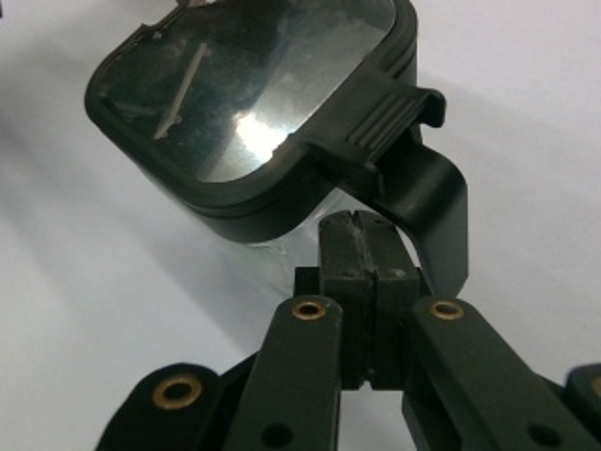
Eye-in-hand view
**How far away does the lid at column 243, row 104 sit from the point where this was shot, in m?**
0.096 m.

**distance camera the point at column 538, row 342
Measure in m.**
0.133 m.

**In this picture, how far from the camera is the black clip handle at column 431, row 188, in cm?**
9.0 cm.

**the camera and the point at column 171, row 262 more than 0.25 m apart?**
No.

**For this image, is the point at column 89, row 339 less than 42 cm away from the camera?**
Yes.

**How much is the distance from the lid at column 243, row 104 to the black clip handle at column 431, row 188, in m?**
0.047 m.

